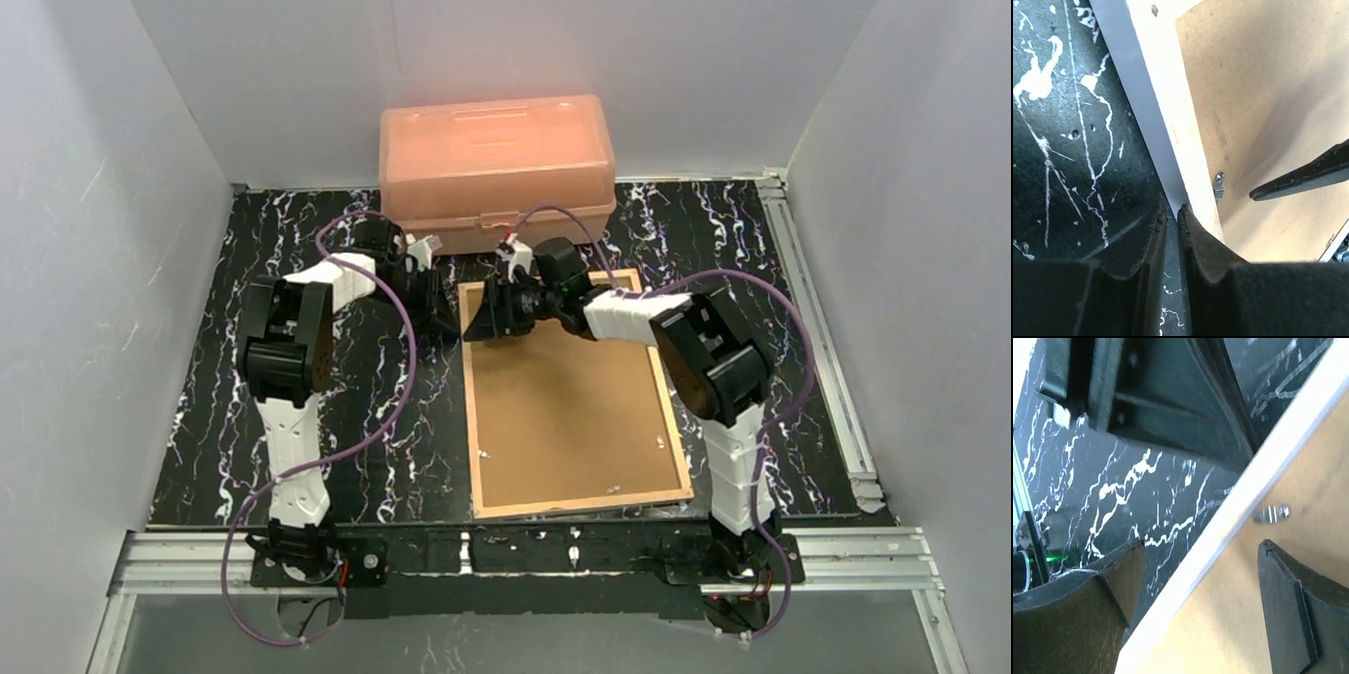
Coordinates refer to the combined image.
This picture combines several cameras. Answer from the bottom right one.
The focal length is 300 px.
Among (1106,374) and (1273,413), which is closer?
(1106,374)

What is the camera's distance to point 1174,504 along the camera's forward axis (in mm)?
238

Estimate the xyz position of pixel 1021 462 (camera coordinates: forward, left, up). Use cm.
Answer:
(55.9, 27.6, 7.5)

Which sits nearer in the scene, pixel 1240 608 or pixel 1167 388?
pixel 1167 388

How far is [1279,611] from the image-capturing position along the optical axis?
0.10 m

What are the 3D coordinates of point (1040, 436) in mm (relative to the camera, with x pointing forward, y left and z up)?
(484, 210, 105)

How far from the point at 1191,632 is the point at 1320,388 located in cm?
16.8

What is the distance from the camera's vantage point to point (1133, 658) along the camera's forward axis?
25.3cm

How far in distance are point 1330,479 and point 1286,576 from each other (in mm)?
68

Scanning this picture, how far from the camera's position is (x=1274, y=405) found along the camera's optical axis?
0.17 meters

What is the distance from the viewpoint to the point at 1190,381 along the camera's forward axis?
13.6 cm

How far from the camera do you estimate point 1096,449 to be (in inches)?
13.43

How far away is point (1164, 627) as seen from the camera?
22.8 cm

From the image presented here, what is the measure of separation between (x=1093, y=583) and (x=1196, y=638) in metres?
0.14

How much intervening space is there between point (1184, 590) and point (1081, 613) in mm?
129

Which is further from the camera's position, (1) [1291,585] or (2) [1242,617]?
(2) [1242,617]

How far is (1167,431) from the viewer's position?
0.514 feet
